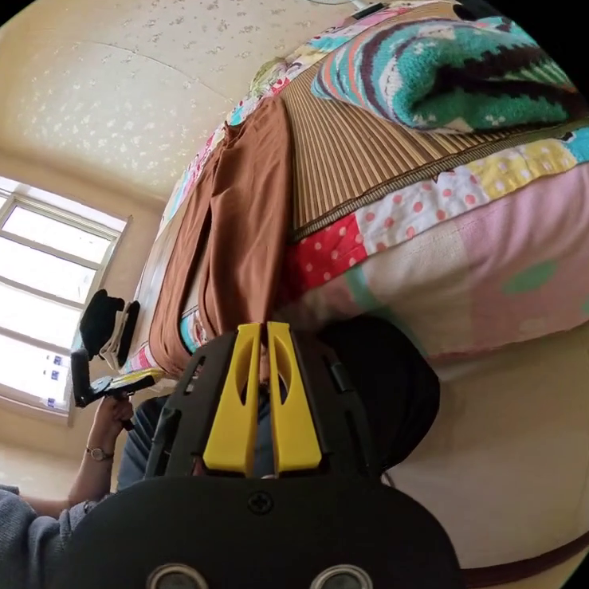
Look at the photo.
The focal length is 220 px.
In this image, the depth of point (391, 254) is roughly 16.9 cm.
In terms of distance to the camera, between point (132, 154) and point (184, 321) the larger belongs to point (132, 154).
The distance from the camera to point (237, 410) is 6.5 cm.
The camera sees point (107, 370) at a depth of 116.4 cm.
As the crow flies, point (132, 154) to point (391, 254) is 224.2 cm.
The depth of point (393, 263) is 17.0 cm.
